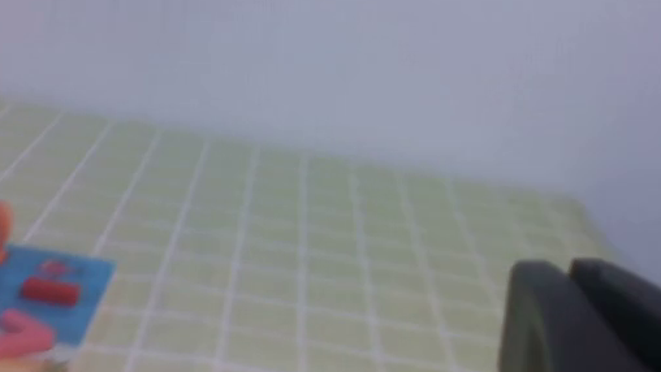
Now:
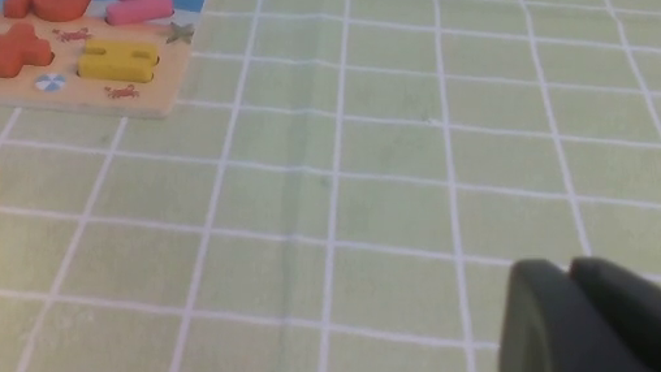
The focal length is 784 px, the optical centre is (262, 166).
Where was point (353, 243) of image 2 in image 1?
out of view
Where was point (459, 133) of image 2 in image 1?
out of view
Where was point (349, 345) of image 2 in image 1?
out of view
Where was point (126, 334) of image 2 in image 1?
out of view
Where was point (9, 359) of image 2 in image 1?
out of view
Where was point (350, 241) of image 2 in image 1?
out of view
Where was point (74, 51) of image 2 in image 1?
out of view
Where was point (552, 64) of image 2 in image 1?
out of view
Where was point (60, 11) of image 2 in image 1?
out of view
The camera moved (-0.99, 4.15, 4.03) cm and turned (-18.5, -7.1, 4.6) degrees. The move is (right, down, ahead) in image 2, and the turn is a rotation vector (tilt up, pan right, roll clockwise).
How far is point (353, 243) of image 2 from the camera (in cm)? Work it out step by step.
Match in image 1: out of view, so can't triangulate
Depth ≈ 29.7 cm
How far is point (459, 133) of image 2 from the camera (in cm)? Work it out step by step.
Match in image 1: out of view, so can't triangulate
Depth ≈ 34.7 cm
